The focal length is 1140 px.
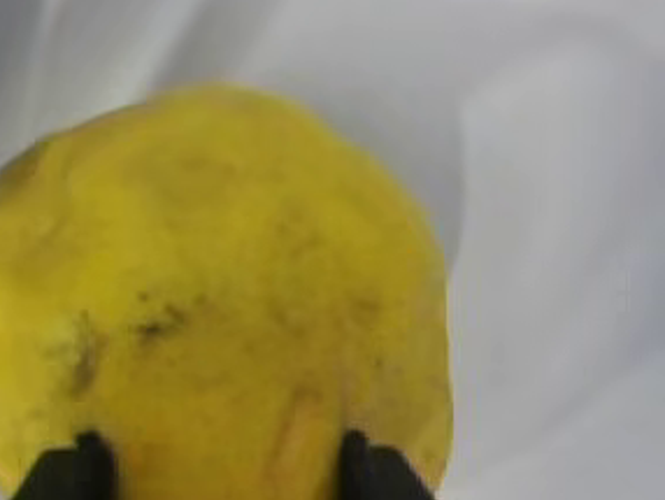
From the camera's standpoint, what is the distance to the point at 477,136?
0.196 metres

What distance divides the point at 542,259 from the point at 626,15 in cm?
4.3

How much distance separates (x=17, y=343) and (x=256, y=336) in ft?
0.090

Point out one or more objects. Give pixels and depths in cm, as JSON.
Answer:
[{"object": "pear", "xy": [201, 375], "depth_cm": 11.0}]

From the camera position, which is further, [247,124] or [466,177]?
[466,177]

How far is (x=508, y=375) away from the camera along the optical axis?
0.658 ft

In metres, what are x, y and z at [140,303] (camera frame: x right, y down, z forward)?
(-0.019, 0.005, 0.115)

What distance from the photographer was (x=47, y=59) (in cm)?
18.5

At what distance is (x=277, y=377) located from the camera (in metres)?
0.112

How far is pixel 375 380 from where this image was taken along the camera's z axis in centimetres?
12.5

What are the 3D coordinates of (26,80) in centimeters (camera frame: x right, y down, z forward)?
(-5.0, -2.8, 18.5)

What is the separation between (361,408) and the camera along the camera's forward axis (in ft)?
0.399

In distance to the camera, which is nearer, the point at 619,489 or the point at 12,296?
the point at 12,296

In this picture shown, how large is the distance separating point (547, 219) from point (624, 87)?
0.025 m

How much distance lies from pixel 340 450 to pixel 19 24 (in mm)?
104

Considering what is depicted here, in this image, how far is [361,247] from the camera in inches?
5.10

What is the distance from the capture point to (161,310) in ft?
0.374
